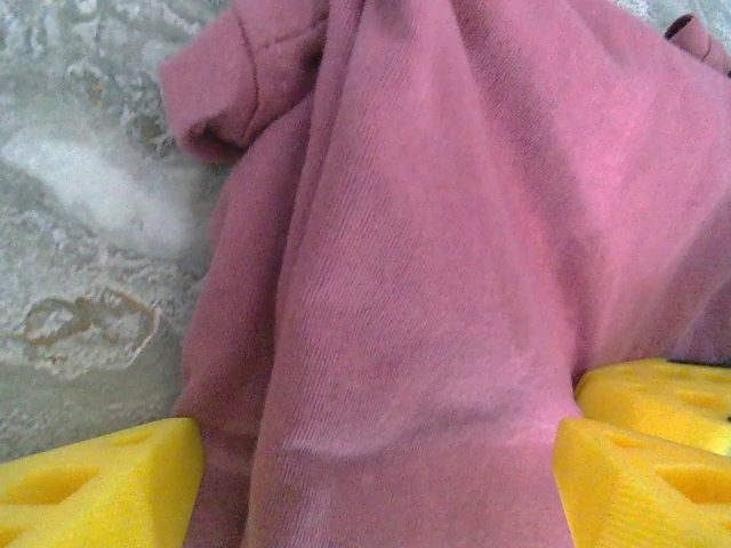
jaw alignment to the cloth at 367,394	left: 0.2 cm, up: 1.4 cm
